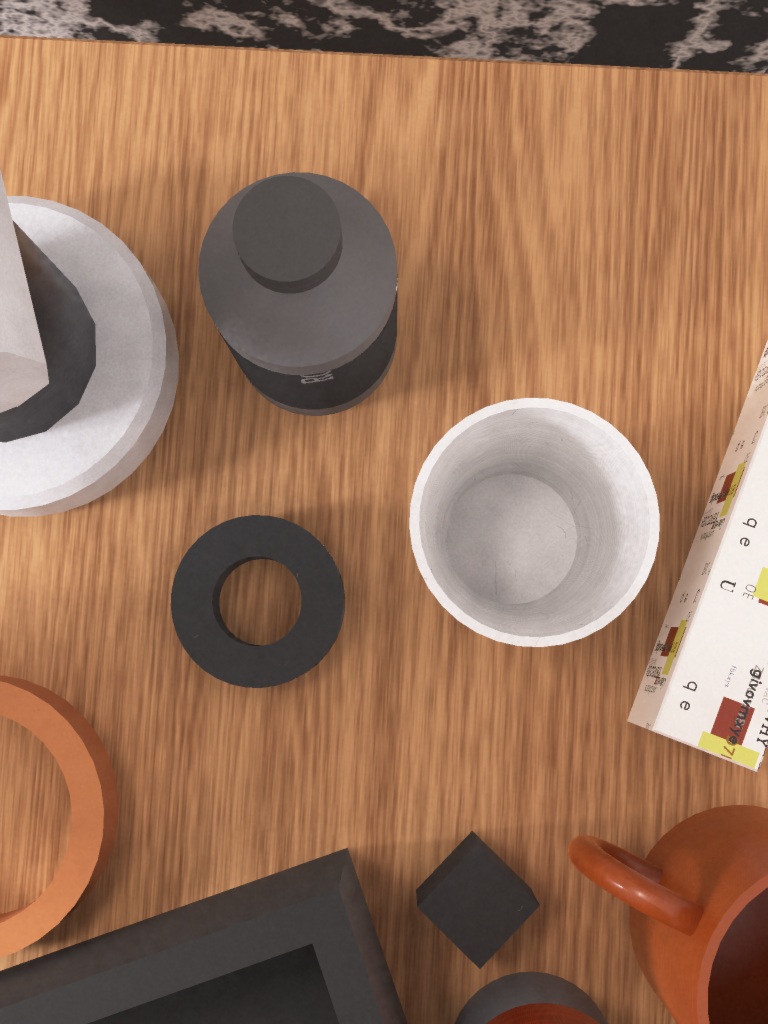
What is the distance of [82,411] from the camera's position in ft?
1.492

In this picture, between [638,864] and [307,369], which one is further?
[638,864]

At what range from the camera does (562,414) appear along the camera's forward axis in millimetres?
407

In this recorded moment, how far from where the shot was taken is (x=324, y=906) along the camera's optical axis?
40.0 centimetres

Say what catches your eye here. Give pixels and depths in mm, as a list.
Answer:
- mug (716, 891): 386 mm
- bottle (303, 291): 371 mm

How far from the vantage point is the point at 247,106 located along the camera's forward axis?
1.641ft

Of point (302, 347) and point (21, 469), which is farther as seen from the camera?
point (21, 469)

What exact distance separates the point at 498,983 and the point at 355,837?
2.83 inches

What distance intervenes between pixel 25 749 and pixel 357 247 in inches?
8.97

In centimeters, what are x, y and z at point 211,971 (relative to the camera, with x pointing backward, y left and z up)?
(-39.8, 5.3, -14.1)

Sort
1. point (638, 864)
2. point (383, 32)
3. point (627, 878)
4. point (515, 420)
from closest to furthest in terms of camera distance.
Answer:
point (627, 878)
point (515, 420)
point (638, 864)
point (383, 32)

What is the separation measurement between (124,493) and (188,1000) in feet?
0.608

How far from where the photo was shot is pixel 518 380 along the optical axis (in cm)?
49.0

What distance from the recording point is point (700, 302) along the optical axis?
49.2 centimetres

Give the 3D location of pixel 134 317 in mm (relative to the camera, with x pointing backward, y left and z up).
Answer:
(-457, 88, 68)

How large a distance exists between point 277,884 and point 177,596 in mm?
106

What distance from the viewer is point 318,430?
0.489 metres

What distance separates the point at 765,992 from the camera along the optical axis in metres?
0.465
